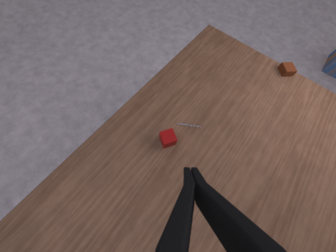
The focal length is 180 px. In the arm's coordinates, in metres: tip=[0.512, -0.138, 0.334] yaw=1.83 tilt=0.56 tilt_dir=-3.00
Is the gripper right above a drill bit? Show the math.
Drill bit: at (187, 124)
Going straight down, the gripper lands at: (166, 197)
Offset right in the picture ~ 0.053 m
Offset up in the picture ~ 0.175 m
Picture right, in the arm's axes = (cos(yaw), sin(yaw)) = (cos(1.83), sin(1.83)) = (-0.256, 0.967)
Picture up, in the arm's axes = (-sin(yaw), cos(yaw)) = (-0.967, -0.256)
Move = offset right * picture right + offset up * picture up = 0.053 * (-0.256, 0.967) + 0.175 * (-0.967, -0.256) = (-0.183, 0.006) m
Target = tip + move = (0.512, -0.138) + (-0.183, 0.006) = (0.329, -0.132) m
Distance to move = sqrt((-0.183)**2 + 0.006**2) = 0.183 m
Lined up (within 0.02 m)? 0.183 >= 0.02, so no
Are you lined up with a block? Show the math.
Block: at (168, 138)
Going straight down, the gripper lands at: (166, 197)
Offset right in the picture ~ 0.000 m
Offset up in the picture ~ 0.125 m
Picture right, in the arm's axes = (cos(yaw), sin(yaw)) = (cos(1.83), sin(1.83)) = (-0.256, 0.967)
Picture up, in the arm's axes = (-sin(yaw), cos(yaw)) = (-0.967, -0.256)
Move = offset right * picture right + offset up * picture up = 0.000 * (-0.256, 0.967) + 0.125 * (-0.967, -0.256) = (-0.121, -0.032) m
Target = tip + move = (0.512, -0.138) + (-0.121, -0.032) = (0.391, -0.170) m
Distance to move = sqrt((-0.121)**2 + (-0.032)**2) = 0.125 m
Lined up (within 0.02 m)? 0.125 >= 0.02, so no
